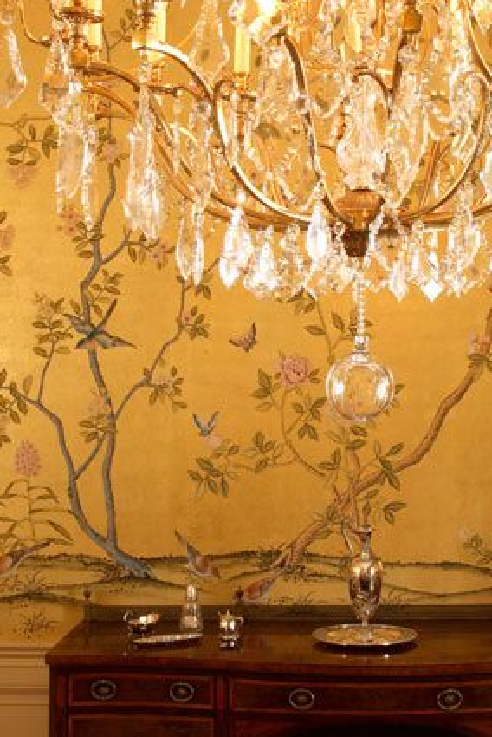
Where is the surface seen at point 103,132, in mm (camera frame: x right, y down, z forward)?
(-442, -731, 4327)

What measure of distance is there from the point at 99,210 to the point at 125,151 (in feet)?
0.74

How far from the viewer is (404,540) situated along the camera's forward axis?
427 cm

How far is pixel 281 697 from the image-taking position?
371 centimetres

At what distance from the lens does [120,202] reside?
14.4 ft

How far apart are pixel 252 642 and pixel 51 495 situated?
32.3 inches

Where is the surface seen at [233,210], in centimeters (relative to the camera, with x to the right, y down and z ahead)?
(-2, -26, 226)

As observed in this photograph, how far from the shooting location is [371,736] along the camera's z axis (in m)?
3.97

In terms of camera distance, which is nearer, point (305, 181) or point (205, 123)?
point (205, 123)

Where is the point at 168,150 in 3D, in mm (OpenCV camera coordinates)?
(-125, -356, 2272)

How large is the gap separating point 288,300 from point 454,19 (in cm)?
206

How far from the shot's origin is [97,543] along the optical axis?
434 centimetres

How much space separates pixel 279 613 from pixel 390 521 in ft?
1.43

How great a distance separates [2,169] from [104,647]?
59.1 inches

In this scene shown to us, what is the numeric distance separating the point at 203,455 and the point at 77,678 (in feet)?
2.71

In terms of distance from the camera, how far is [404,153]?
2484 mm

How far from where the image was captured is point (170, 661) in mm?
3770

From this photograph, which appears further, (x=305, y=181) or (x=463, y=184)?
(x=305, y=181)

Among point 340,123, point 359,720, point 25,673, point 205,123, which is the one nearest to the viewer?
point 205,123

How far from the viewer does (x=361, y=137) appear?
7.05ft

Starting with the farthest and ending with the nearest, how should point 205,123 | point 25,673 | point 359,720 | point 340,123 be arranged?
point 25,673, point 359,720, point 340,123, point 205,123

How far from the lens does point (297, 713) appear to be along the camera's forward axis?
3700 mm

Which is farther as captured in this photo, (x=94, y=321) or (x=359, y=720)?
(x=94, y=321)
